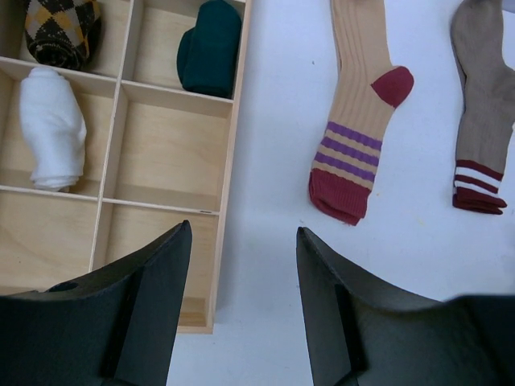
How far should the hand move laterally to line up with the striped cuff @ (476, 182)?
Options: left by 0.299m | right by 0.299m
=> right by 0.299m
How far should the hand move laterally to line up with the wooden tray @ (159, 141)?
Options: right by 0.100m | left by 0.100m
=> left by 0.100m
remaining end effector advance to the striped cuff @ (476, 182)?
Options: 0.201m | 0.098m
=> 0.201m
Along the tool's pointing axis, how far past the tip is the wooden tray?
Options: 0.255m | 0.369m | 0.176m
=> 0.176m
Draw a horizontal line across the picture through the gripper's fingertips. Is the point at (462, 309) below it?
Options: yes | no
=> yes
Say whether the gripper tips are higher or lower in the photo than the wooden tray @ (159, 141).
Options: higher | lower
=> lower
